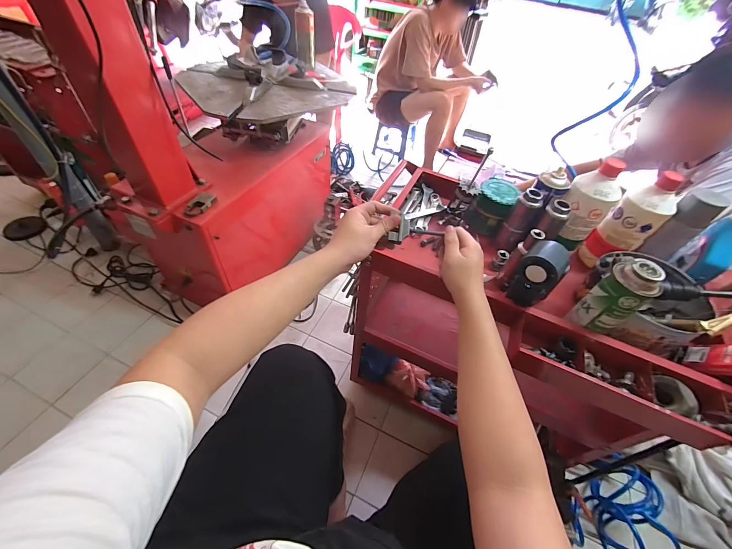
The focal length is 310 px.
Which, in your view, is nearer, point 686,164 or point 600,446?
point 600,446

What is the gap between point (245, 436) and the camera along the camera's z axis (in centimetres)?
48.8

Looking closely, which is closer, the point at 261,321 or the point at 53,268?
the point at 261,321

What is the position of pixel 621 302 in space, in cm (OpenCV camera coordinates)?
(39.6, 4.3, 48.4)

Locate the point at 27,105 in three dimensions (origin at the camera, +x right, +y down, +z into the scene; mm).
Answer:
(-1214, -606, 1120)

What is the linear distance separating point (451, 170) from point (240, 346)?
1924 millimetres

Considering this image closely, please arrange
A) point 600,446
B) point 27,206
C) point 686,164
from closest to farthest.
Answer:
point 600,446 → point 686,164 → point 27,206

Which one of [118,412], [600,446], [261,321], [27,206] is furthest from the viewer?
[27,206]

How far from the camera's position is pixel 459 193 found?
28.08 inches

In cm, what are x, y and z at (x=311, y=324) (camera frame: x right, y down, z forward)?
(-23.3, 21.4, 134.7)

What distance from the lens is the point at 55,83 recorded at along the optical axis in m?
1.195

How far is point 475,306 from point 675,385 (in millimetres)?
342

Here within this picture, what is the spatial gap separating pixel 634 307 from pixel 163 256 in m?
1.574

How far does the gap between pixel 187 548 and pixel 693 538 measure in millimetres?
1437

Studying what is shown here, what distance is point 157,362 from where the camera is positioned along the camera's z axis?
1.065ft

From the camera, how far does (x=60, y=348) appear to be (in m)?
1.188

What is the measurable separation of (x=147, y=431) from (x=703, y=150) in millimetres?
1576

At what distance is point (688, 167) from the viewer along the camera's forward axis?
106.1 cm

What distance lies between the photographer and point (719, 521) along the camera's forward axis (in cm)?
95.8

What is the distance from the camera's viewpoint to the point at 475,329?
0.466m

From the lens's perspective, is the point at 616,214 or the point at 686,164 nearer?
the point at 616,214

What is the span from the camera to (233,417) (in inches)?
20.03

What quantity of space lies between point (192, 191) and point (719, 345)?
1.298 meters
